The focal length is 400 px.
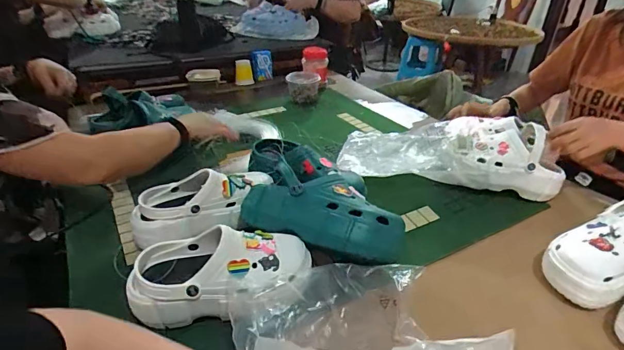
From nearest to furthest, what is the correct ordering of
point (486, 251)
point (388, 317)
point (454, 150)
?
point (388, 317) < point (486, 251) < point (454, 150)

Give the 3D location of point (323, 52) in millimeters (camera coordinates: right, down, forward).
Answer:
(40, -417, 1350)

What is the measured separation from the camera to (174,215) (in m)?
0.624

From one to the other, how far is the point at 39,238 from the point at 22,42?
103.4 cm

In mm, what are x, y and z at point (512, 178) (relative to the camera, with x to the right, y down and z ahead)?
(395, 7, 782)

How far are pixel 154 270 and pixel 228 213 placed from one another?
15.2 centimetres

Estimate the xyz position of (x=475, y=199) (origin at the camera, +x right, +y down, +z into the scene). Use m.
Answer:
(0.333, 0.051, 0.808)

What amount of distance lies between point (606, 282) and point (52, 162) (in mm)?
840

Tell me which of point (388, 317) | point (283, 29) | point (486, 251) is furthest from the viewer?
point (283, 29)

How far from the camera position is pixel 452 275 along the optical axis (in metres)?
0.642

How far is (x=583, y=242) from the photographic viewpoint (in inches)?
23.44

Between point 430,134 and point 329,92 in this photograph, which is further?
point 329,92

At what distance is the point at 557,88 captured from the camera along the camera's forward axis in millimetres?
1037

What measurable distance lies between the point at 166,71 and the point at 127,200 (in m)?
0.633

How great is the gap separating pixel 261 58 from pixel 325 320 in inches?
42.52

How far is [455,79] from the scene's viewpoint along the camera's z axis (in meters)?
1.480

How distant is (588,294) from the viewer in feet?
1.840

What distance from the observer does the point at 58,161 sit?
62.9 cm

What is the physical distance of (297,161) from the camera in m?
0.721

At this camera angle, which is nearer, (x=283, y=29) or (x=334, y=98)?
(x=334, y=98)

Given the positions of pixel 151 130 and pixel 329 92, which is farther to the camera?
pixel 329 92

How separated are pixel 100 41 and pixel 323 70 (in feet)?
2.653

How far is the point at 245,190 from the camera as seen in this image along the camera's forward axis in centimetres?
68.9
